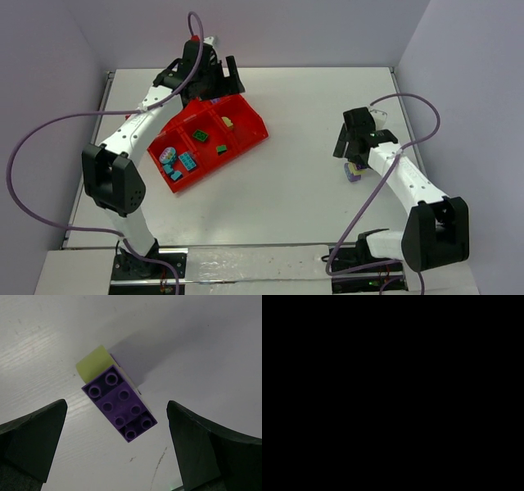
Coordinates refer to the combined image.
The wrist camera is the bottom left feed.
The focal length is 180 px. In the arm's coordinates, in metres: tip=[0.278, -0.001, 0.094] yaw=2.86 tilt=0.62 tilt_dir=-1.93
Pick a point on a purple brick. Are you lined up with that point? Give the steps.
Purple brick: pixel (119, 403)
Spot straight below the gripper: (115, 404)
Offset right in the picture ≈ 0.003 m
Offset up in the picture ≈ 0.005 m
Picture right, in the arm's axes = (cos(yaw), sin(yaw)) = (cos(2.86), sin(2.86)) = (-0.961, 0.278)
Picture up, in the arm's axes = (-sin(yaw), cos(yaw)) = (-0.278, -0.961)
Move = offset right × picture right + offset up × picture up = 0.003 × (-0.961, 0.278) + 0.005 × (-0.278, -0.961) = (-0.004, -0.004) m
Goal = tip + move = (0.278, -0.001) + (-0.004, -0.004) = (0.274, -0.005) m
Distance to move = √((-0.004)² + (-0.004)²) = 0.006 m
Lined up (within 0.02 m)? 0.006 < 0.02, so yes
